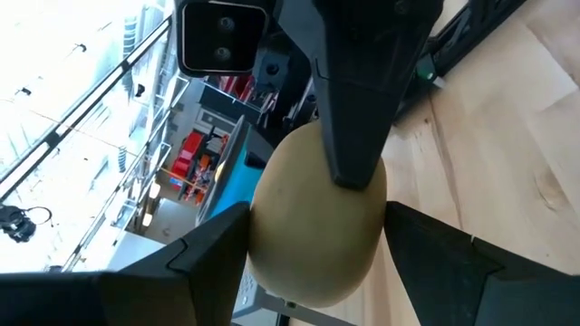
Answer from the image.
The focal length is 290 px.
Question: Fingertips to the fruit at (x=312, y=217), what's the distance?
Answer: 1.8 cm.

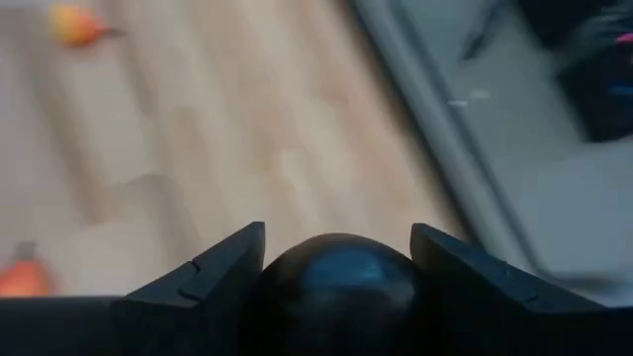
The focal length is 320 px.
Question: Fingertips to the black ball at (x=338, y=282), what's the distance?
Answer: 3.4 cm.

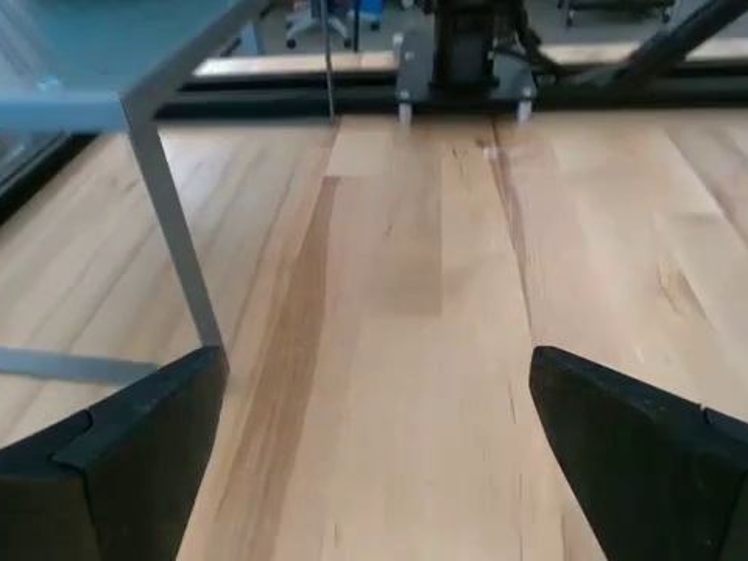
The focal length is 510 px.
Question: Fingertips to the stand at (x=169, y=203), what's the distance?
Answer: 11.8 cm.

